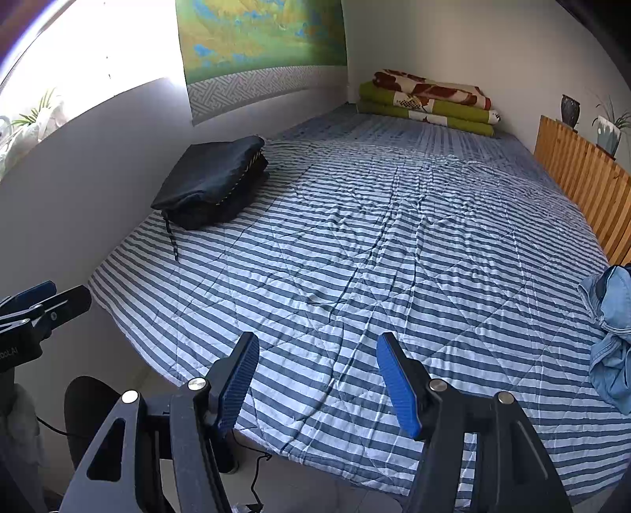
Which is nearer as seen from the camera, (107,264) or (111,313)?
(111,313)

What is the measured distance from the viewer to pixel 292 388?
0.858 feet

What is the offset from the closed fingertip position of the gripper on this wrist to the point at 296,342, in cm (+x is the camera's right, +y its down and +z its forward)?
(-2.4, 5.1, 17.6)

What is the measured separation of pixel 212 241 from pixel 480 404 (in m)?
0.517

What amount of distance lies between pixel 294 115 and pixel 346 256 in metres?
1.063

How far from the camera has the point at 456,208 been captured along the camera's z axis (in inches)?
18.64

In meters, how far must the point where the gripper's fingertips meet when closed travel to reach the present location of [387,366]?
0.042

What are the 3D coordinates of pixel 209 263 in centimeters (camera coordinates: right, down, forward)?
(-20.0, -1.9, 43.7)

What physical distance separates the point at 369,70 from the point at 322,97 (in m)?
0.484

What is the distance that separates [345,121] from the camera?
112.1cm

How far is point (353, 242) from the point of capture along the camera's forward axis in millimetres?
427

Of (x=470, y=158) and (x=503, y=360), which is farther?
(x=470, y=158)

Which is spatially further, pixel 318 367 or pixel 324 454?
pixel 318 367

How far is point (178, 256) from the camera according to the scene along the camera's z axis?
18.42 inches

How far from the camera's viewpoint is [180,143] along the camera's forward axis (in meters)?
0.642

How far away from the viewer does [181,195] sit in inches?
19.62

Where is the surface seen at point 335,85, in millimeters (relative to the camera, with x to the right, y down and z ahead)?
(131, -1227, 1266)

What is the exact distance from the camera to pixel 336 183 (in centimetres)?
59.7

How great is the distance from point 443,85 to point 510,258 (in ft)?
4.146

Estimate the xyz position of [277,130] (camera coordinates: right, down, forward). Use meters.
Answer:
(-0.182, -0.695, 1.045)

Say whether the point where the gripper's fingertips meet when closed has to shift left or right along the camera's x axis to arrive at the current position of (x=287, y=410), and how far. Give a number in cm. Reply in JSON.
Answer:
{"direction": "left", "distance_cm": 3.1}

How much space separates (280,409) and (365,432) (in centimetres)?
9.7

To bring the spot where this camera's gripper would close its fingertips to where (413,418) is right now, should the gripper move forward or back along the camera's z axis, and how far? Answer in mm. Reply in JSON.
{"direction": "back", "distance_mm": 63}

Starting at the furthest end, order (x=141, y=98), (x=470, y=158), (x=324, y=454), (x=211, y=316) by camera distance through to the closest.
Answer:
1. (x=470, y=158)
2. (x=141, y=98)
3. (x=211, y=316)
4. (x=324, y=454)

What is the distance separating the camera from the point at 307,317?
13.00 inches

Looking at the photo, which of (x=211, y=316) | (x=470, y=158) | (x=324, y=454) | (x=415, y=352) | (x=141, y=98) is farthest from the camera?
(x=470, y=158)
